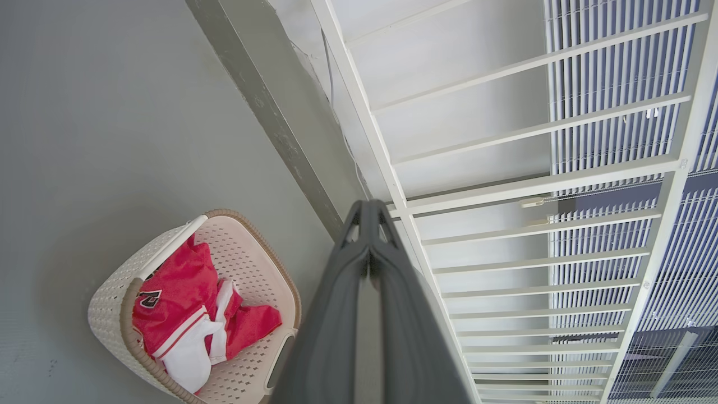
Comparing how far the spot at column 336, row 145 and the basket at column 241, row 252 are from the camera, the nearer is the basket at column 241, row 252.
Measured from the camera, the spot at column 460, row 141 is 42 inches away.
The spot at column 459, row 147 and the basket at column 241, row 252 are 26 inches apart.
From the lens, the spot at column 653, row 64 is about 26 inches away.
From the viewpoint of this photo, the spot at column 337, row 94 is 40 inches away.
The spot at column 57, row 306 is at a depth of 13 inches.
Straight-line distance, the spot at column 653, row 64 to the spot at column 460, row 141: 22 inches.
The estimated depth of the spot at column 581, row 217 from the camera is 38 inches.
